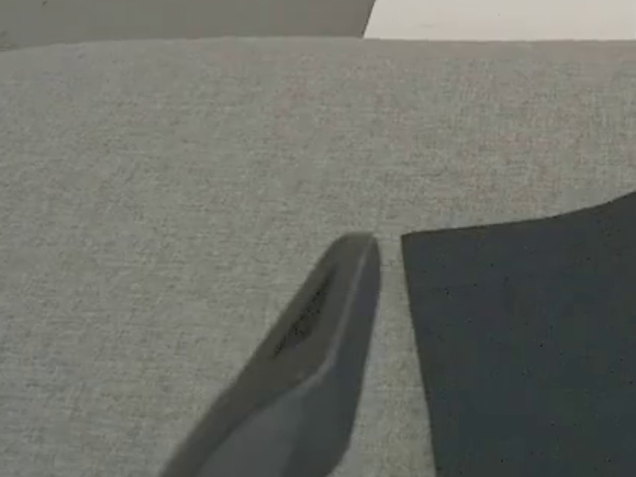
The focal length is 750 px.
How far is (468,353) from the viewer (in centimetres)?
19.7

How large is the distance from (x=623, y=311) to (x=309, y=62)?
0.511ft

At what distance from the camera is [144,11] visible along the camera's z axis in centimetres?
89.6

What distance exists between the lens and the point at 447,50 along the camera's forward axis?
0.916 ft

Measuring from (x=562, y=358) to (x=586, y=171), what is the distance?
66 mm

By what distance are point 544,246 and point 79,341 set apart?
0.140m

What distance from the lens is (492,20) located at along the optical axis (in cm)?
55.6

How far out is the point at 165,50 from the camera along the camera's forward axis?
1.046ft

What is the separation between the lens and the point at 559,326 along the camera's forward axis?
193 millimetres

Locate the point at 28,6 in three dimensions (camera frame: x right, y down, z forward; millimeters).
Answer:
(-330, -272, 955)

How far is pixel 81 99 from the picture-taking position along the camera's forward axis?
0.309m

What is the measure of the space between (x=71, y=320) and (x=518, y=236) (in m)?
0.138

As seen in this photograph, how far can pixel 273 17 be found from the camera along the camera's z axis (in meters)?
0.831

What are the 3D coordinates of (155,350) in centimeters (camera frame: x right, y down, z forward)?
(-4.5, 3.2, 23.4)

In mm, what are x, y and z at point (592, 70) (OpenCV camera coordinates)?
(95, -60, 249)

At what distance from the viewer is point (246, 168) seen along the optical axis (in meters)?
0.263

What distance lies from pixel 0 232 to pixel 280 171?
0.097 meters
